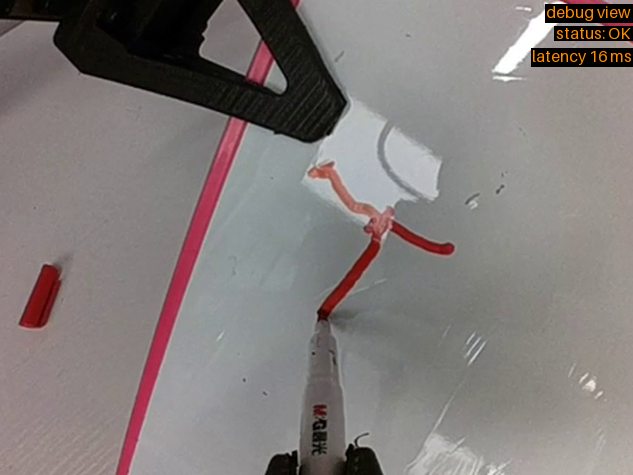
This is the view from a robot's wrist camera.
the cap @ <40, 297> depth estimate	27.1 centimeters.
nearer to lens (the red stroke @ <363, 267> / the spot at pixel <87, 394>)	The red stroke @ <363, 267>.
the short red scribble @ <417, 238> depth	14.5 centimeters.
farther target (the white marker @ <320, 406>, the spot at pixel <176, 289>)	The spot at pixel <176, 289>.
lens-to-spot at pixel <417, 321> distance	15.3 centimeters.
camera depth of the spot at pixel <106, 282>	28.8 centimeters.
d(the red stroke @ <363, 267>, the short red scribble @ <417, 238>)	2.0 centimeters.
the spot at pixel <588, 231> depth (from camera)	13.0 centimeters.
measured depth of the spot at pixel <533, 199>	13.3 centimeters.
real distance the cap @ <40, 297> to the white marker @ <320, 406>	23.7 centimeters.
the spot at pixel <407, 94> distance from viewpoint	13.3 centimeters.
